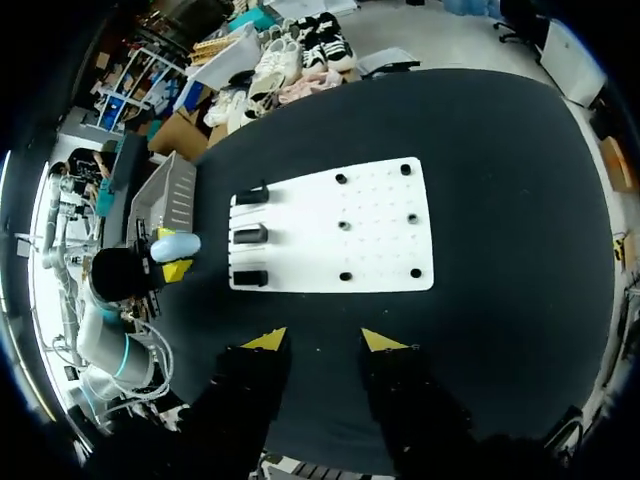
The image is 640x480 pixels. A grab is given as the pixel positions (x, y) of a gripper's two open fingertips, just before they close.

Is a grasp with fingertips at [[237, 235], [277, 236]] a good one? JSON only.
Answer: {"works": true}

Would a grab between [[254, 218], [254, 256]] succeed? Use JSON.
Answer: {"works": true}

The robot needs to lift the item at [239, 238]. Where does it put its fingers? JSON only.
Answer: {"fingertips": [[255, 223], [255, 251]]}

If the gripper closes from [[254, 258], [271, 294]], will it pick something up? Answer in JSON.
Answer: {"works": true}

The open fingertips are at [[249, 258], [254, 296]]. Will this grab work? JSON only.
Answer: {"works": true}

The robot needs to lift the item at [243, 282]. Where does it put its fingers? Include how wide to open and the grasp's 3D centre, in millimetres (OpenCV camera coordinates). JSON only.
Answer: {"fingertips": [[253, 263], [255, 292]], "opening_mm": 41, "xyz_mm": [-103, 39, 295]}

